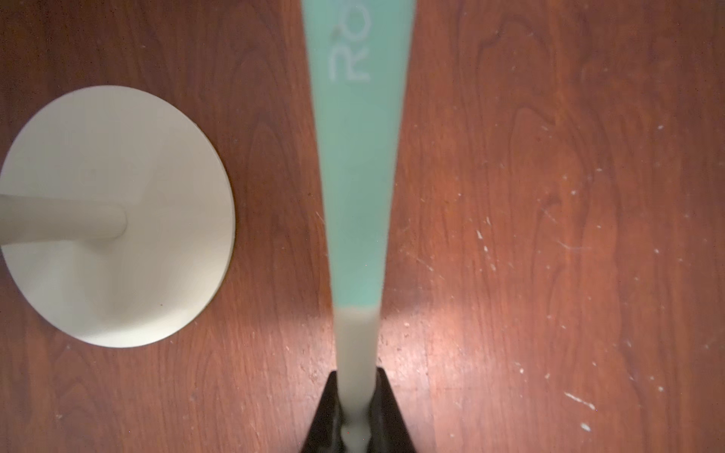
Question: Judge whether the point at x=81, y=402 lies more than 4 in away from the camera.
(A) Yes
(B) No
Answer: (A) Yes

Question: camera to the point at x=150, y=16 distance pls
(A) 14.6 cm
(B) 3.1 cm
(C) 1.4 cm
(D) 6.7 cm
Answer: (A) 14.6 cm

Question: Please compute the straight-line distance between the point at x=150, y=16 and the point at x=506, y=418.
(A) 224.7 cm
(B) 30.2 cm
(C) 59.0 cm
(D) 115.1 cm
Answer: (B) 30.2 cm

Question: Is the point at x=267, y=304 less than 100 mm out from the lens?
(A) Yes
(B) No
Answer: (B) No

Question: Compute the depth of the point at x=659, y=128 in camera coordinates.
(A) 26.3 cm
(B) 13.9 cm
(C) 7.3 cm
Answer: (B) 13.9 cm

